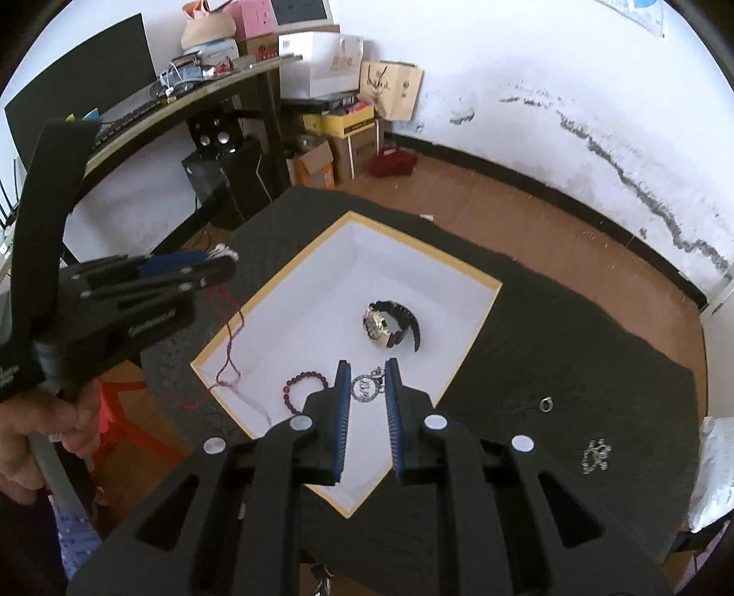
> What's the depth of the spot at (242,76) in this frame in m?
0.551
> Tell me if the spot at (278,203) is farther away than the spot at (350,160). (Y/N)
N.
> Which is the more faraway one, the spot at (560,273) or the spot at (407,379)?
spot at (560,273)
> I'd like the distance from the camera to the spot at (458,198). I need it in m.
1.311
